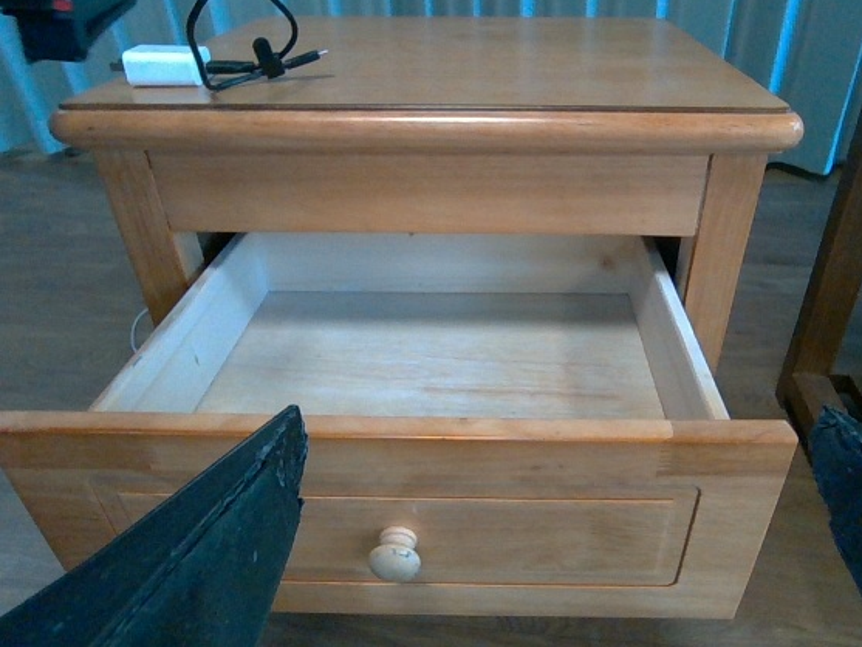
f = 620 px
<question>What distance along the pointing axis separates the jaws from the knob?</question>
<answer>4.3 inches</answer>
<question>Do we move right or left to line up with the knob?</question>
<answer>left</answer>
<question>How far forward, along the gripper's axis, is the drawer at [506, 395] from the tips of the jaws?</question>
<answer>10.7 inches</answer>
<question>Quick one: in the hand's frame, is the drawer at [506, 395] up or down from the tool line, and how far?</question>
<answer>down 8.9 inches</answer>
